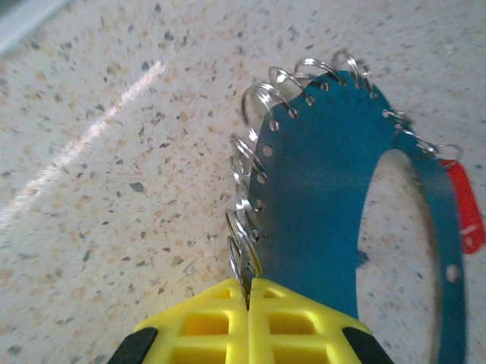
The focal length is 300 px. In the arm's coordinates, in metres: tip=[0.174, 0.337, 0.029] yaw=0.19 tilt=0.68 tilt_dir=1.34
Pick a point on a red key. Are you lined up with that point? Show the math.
Red key: at (465, 205)
Going straight down, the gripper lands at: (231, 284)
Gap right in the picture ≈ 0.122 m
Gap up in the picture ≈ 0.031 m
Picture right, in the arm's axes = (cos(yaw), sin(yaw)) = (cos(0.19), sin(0.19)) = (0.982, 0.189)
Picture up, in the arm's axes = (-sin(yaw), cos(yaw)) = (-0.189, 0.982)
Move = gap right × picture right + gap up × picture up = 0.122 × (0.982, 0.189) + 0.031 × (-0.189, 0.982) = (0.114, 0.053) m
Target = tip + move = (0.174, 0.337) + (0.114, 0.053) = (0.288, 0.390) m
Length of the move = √(0.114² + 0.053²) = 0.126 m
Lined up (within 0.02 m)? 0.126 ≥ 0.02, so no
